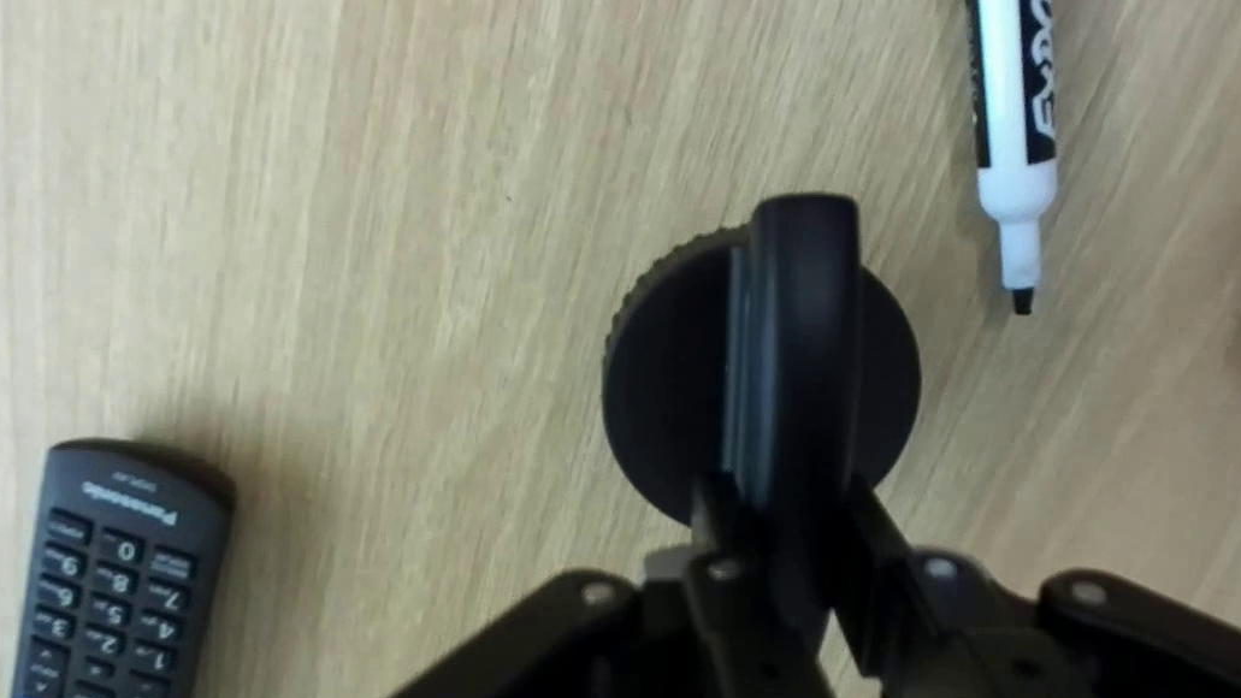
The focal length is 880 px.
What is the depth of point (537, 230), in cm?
23.6
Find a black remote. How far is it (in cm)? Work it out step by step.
Location: (136, 503)
Endpoints: (18, 646), (193, 672)
Apparent size = sqrt((193 - 18)**2 + (672 - 646)**2) = 177 px
Real size ~ 5.3 cm
Depth = focal length * real size / apparent size = 880 * 5.3 / 177 = 26.4 cm
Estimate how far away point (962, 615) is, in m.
0.12
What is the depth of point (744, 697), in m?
0.09
